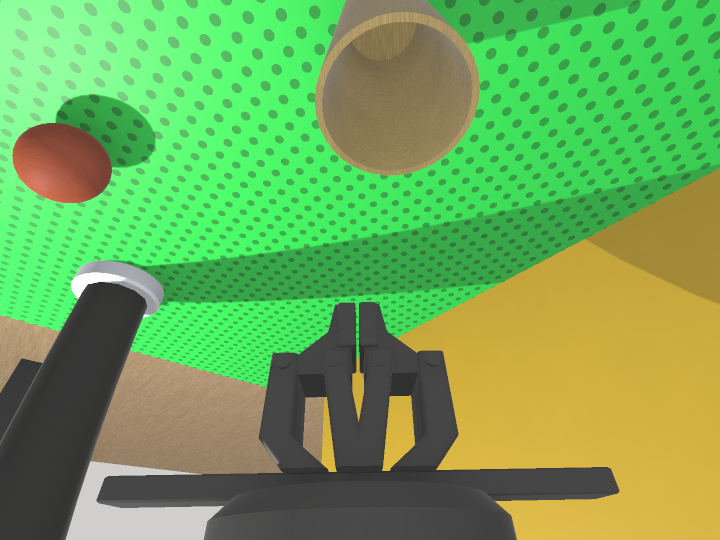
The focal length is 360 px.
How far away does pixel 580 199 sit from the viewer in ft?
1.117

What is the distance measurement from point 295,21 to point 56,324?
511mm

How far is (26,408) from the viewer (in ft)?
0.981

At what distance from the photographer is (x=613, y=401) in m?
0.382

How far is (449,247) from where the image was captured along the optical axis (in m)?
0.388

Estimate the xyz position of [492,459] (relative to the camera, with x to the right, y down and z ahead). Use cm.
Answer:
(16.5, 23.6, 45.1)

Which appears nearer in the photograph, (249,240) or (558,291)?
(249,240)

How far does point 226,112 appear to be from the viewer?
26.9 cm

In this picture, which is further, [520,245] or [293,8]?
[520,245]

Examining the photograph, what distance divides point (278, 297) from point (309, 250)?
0.323 feet

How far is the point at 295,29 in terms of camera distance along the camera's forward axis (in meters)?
0.229

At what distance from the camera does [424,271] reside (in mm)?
419

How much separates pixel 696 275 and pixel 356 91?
0.399 metres

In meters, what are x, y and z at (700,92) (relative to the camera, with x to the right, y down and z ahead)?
(0.248, -0.129, 0.265)

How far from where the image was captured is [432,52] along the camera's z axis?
19.9 cm

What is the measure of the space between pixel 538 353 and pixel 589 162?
0.252 m

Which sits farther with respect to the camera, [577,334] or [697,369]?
[577,334]
